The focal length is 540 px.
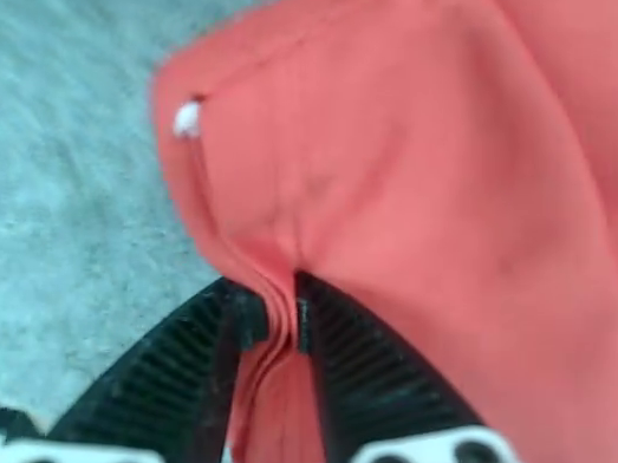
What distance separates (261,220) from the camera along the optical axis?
109 mm

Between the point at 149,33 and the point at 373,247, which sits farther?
the point at 373,247

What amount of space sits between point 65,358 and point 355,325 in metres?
0.071

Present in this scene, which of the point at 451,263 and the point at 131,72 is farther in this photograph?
the point at 451,263

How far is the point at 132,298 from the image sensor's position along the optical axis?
0.393ft

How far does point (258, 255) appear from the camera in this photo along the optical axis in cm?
11.2

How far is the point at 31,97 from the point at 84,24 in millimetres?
18

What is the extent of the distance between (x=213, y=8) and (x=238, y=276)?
53mm

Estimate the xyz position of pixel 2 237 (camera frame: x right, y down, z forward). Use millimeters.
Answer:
(-64, 1, 111)

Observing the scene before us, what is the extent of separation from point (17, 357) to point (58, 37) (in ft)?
0.253

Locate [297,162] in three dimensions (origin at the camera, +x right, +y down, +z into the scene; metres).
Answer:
(-0.002, -0.013, 0.103)

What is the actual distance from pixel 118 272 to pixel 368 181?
57 mm

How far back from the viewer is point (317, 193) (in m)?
0.106

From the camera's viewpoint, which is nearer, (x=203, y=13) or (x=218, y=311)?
(x=203, y=13)

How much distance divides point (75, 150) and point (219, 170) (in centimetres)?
2.8

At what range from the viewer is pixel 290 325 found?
4.65 inches

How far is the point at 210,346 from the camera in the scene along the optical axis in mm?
102

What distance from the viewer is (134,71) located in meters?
0.094

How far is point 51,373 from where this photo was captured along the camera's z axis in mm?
130

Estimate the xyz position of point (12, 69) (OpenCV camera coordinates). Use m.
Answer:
(-0.053, -0.029, 0.095)

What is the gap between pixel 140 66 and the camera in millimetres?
94
